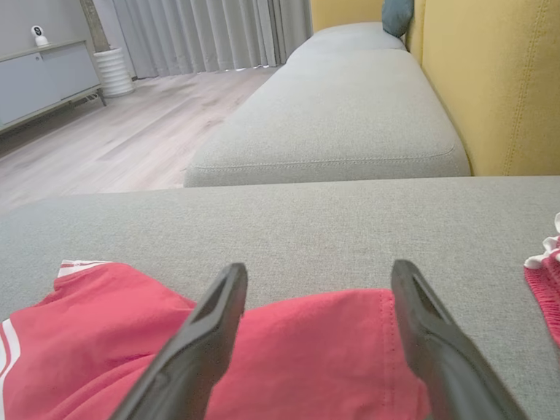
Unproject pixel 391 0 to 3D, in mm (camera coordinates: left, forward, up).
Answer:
(-516, 1685, 961)

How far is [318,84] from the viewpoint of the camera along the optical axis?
1.037 meters

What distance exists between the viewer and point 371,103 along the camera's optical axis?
820 millimetres

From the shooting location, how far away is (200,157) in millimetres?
752

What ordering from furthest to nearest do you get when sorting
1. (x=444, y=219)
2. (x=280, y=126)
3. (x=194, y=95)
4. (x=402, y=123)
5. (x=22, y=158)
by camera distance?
(x=194, y=95)
(x=22, y=158)
(x=280, y=126)
(x=402, y=123)
(x=444, y=219)

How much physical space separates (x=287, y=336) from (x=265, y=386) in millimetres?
24

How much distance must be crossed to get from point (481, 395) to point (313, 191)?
0.415m

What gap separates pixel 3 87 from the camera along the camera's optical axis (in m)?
2.322

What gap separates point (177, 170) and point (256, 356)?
5.256 ft

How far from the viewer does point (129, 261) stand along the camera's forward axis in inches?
15.26

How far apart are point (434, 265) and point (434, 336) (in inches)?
9.61

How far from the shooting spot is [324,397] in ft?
0.513

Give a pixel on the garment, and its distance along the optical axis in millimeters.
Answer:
[299,367], 157 millimeters

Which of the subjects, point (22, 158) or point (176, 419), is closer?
point (176, 419)

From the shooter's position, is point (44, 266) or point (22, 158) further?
point (22, 158)

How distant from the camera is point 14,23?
2.811m

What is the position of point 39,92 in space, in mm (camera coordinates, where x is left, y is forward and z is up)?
(1585, 2566, 767)

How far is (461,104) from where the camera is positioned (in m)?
0.727
